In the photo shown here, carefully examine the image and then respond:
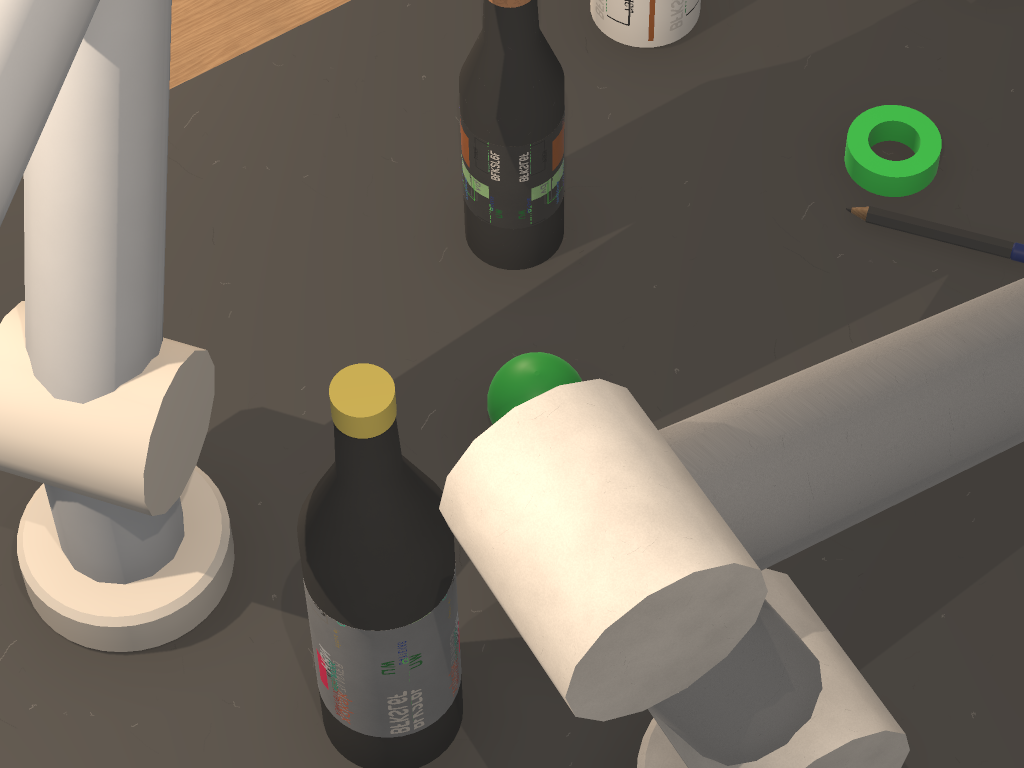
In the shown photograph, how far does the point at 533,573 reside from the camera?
3.815 ft

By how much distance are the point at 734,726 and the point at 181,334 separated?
507mm

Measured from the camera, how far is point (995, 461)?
1625mm

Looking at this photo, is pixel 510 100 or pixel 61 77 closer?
pixel 61 77

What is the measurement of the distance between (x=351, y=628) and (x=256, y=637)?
0.595ft

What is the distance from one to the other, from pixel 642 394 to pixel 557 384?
7.9 centimetres

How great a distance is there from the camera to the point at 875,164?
5.668 feet

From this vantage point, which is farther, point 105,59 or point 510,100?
point 510,100

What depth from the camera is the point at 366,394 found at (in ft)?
4.233

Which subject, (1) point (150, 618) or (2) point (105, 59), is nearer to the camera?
(2) point (105, 59)

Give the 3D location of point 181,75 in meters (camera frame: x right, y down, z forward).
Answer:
(-0.331, -0.309, 2.856)

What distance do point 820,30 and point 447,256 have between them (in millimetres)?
296

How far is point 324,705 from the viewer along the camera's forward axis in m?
1.499

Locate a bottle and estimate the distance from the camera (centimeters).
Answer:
(380, 588), 136.3 centimeters

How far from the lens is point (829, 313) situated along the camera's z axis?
1687mm

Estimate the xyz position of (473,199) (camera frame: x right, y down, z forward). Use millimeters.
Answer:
(-23, -108, 1671)

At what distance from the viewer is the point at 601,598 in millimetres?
1140

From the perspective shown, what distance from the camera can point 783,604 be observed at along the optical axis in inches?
55.60
